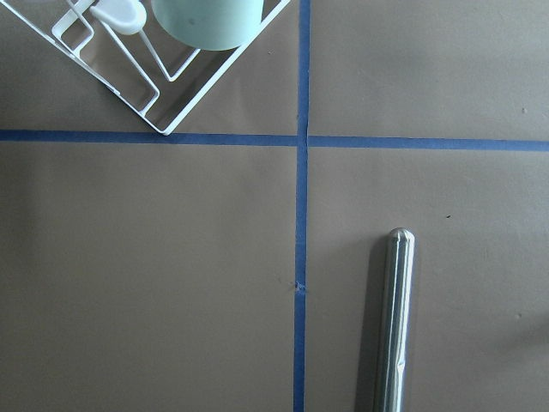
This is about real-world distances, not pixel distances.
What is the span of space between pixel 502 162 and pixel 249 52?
0.251m

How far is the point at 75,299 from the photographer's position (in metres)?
0.353

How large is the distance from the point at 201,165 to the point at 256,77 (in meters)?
0.092

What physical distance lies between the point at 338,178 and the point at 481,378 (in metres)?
0.229

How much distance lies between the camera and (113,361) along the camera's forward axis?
1.166ft

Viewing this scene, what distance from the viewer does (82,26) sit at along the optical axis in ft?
1.137

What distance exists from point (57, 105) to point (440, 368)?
1.373ft

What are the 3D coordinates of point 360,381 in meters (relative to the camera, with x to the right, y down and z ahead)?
(0.078, 0.158, 0.364)

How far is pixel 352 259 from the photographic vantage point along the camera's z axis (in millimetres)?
362

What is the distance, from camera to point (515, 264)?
0.368 meters

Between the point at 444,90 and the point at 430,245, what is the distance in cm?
14.1

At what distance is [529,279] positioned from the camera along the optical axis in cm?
36.9

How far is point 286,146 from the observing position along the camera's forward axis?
0.359 meters

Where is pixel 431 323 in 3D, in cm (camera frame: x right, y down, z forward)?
(14.4, 10.5, 36.6)

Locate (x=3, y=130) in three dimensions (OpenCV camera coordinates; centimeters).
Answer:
(-23.9, -6.9, 34.9)

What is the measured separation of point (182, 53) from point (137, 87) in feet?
0.161

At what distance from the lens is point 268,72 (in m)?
0.357

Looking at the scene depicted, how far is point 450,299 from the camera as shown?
36.6 cm
